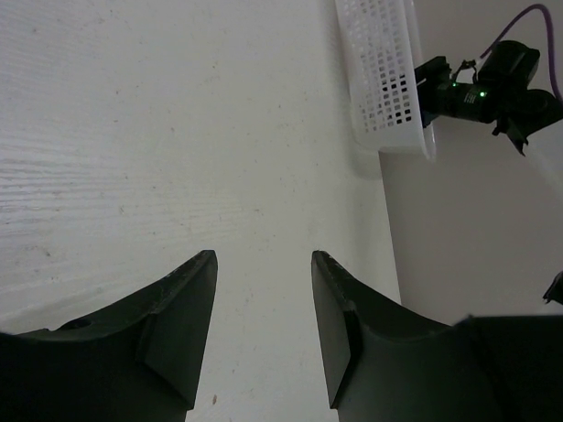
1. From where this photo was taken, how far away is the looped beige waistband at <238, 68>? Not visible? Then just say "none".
none
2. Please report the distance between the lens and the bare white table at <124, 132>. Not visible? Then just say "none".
Around 19.5 centimeters.
